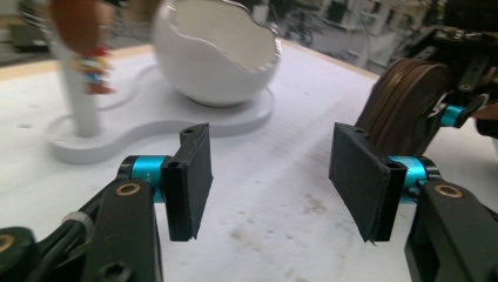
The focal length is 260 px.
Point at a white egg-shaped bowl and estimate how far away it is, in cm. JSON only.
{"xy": [219, 51], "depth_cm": 21.4}
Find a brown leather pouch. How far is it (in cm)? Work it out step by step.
Position in the image: (410, 87)
Edges: (372, 89), (427, 115)
Size in the image = sqrt((427 - 372)^2 + (115 - 89)^2) = 61 px
Actual size: about 4.5 cm
Depth = focal length * actual size / size in the image = 260 * 4.5 / 61 = 19.2 cm
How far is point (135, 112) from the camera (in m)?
0.245
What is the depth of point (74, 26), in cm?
13.4
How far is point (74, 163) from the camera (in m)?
0.196
